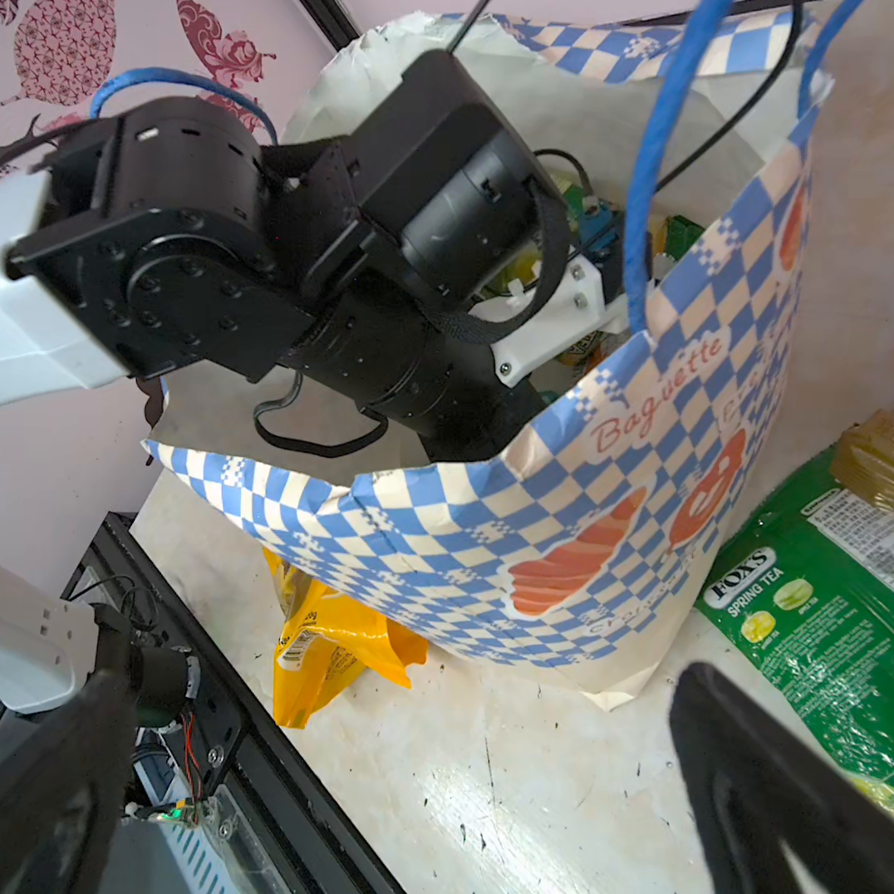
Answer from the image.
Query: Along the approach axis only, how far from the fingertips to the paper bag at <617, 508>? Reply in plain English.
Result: The approach-axis offset between the TCP and the paper bag at <617, 508> is 7.7 centimeters.
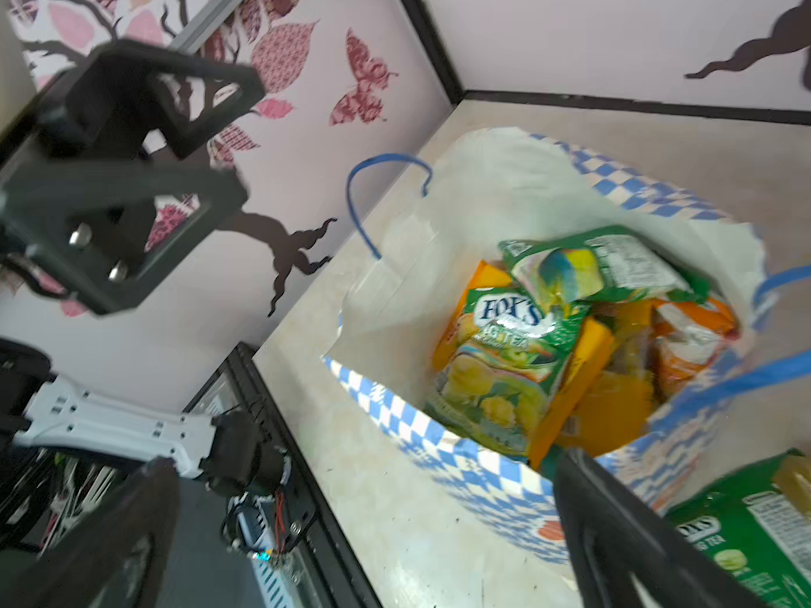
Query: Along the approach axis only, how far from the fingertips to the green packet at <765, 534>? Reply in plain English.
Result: The approach-axis offset between the TCP and the green packet at <765, 534> is 11.2 centimeters.
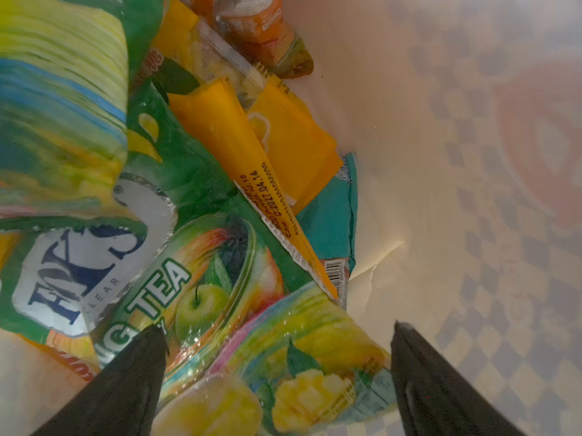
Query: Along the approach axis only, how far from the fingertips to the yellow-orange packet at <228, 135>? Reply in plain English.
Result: The approach-axis offset between the TCP and the yellow-orange packet at <228, 135> is 3.2 centimeters.
